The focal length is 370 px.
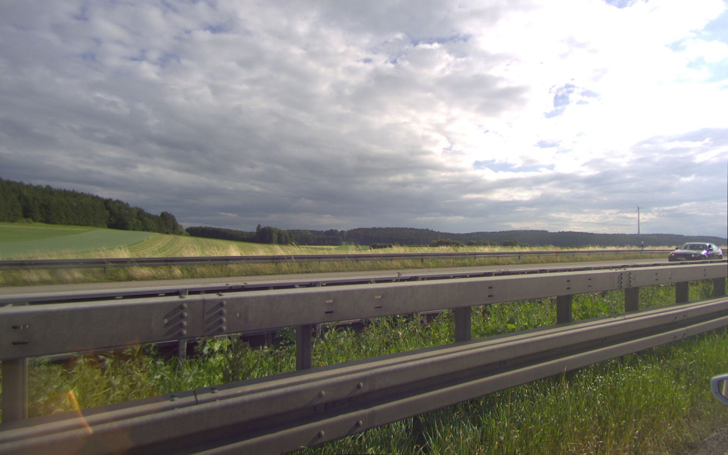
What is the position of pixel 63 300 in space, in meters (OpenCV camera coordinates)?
(-6.97, 1.55, 8.57)

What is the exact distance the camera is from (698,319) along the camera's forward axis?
430 cm

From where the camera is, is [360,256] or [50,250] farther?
[360,256]

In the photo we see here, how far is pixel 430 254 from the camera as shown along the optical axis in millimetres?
20171

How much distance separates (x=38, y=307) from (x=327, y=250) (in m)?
12.3

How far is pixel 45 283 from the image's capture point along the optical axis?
11.2 m

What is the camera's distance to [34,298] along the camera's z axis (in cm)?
879

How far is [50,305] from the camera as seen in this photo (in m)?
8.06

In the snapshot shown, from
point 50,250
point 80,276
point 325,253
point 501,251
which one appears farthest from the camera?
point 501,251

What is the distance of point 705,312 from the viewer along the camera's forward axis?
4.58 meters

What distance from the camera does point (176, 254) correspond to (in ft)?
49.6

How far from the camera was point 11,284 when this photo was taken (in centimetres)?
1115

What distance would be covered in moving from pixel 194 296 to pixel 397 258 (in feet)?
39.0

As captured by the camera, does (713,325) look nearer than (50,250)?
Yes

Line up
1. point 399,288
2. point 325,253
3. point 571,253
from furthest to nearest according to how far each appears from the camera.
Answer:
point 571,253, point 325,253, point 399,288

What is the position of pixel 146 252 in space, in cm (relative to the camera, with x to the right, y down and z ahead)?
(-847, 83, 1433)

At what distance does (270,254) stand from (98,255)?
5.95m

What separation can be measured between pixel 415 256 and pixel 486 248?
5654 millimetres

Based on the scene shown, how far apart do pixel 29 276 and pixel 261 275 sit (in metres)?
6.97

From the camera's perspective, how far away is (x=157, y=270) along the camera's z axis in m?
13.6

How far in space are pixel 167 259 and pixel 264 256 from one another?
360cm

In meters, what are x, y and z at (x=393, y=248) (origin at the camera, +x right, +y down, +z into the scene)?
(1.40, 0.94, 20.01)
